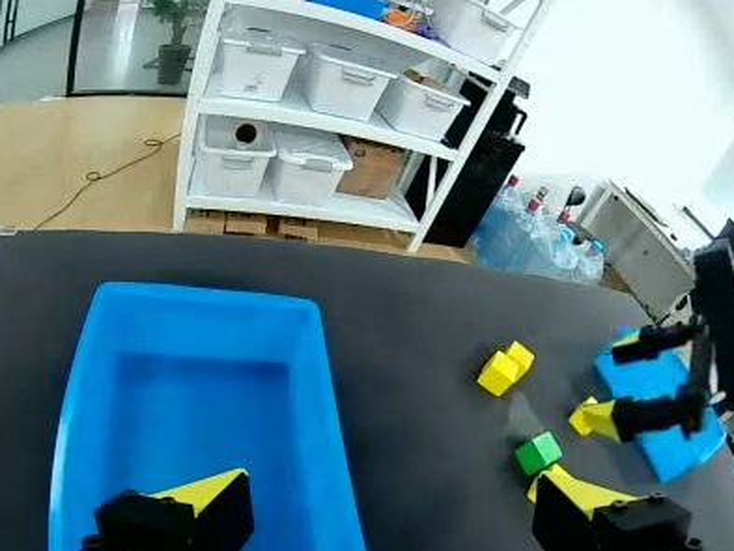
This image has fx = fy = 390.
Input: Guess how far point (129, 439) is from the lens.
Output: 22.6 centimeters
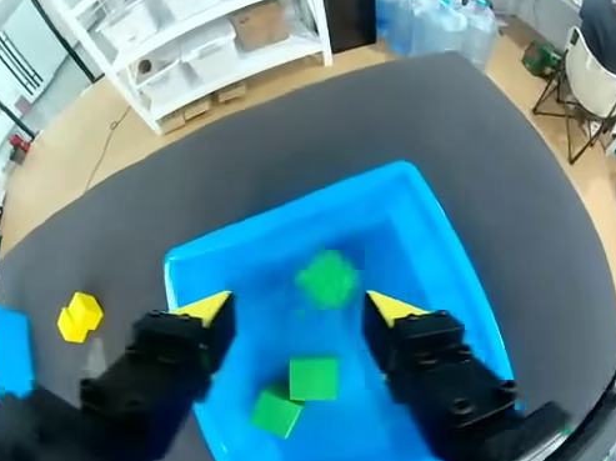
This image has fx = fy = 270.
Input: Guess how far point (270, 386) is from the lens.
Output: 16.4 centimeters
